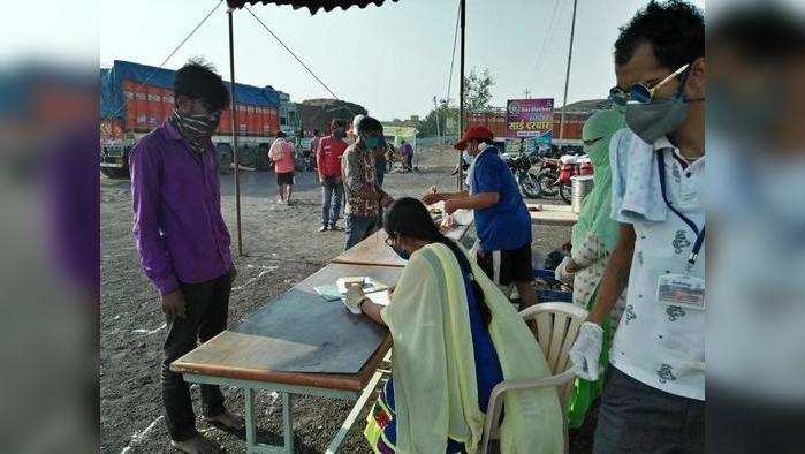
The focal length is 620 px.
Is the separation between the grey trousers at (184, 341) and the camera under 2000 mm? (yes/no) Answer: No.
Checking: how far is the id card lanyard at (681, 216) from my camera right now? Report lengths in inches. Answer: 67.8 in.
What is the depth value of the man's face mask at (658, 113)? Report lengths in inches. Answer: 67.3 in.
